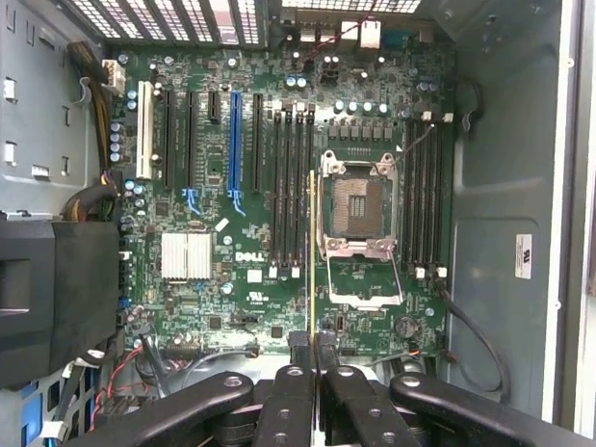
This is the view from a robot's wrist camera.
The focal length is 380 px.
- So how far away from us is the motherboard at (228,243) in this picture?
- Close to 0.357 m.
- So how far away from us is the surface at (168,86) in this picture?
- Close to 0.352 m.
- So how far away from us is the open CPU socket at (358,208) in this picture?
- Close to 0.361 m.
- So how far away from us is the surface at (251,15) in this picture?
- Close to 0.297 m.
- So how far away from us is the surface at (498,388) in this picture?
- Close to 0.278 m.
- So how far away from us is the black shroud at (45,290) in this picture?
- Close to 0.233 m.
